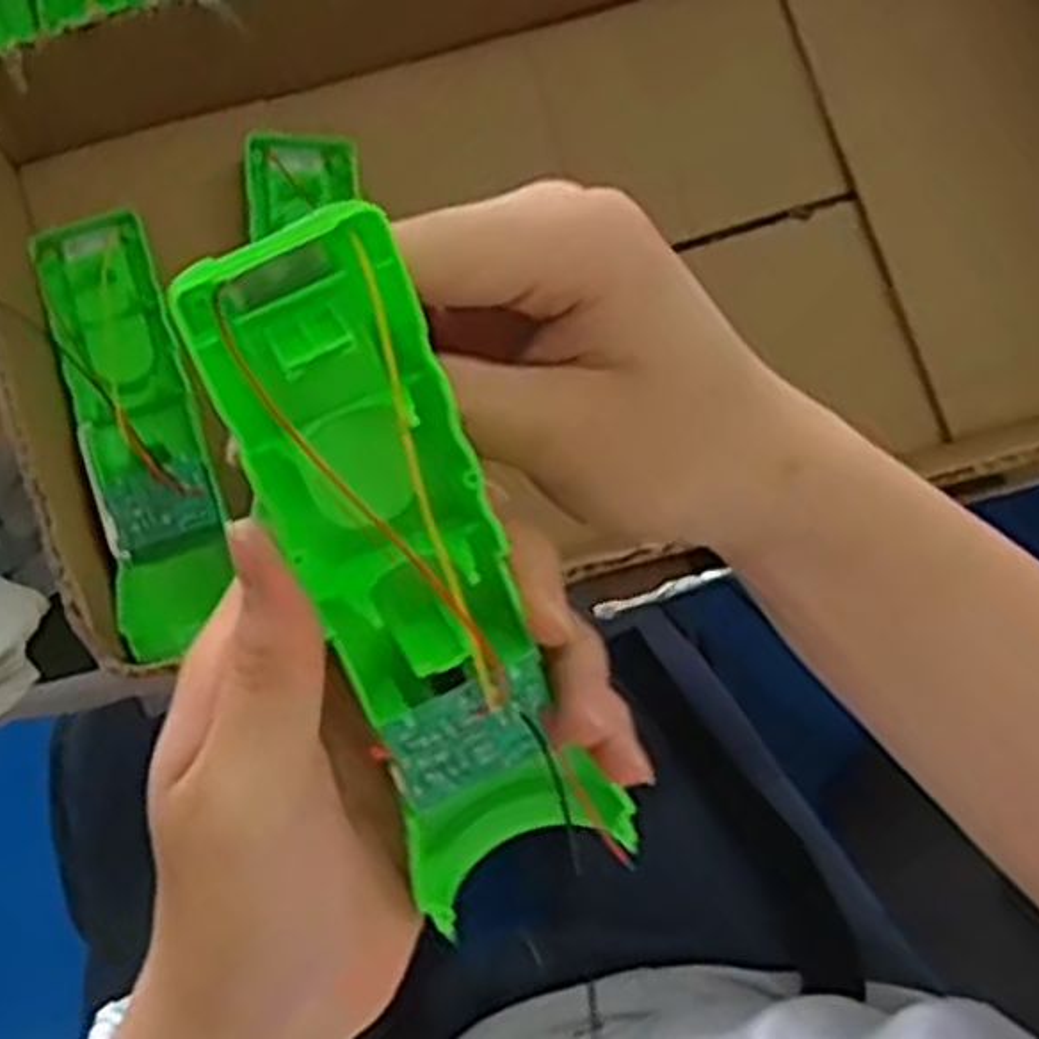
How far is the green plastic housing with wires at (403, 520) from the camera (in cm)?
26.4
